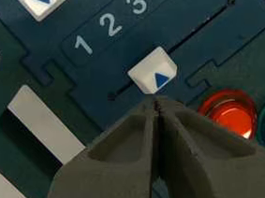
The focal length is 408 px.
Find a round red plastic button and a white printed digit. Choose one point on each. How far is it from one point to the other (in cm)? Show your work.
Round red plastic button: pixel (229, 114), depth: about 19.2 cm
White printed digit: pixel (110, 25), depth: about 17.8 cm
Difference across the image: about 7.0 cm
Depth difference = 19.2 - 17.8 = 1.4 cm
Total distance = sqrt(difference across the image^2 + depth difference^2) = sqrt(7.0^2 + 1.4^2) = 7.1 cm
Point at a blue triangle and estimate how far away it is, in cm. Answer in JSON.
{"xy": [162, 80], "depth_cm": 17.9}
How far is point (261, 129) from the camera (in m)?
0.205
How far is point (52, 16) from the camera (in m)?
0.172
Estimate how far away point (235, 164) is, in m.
0.083
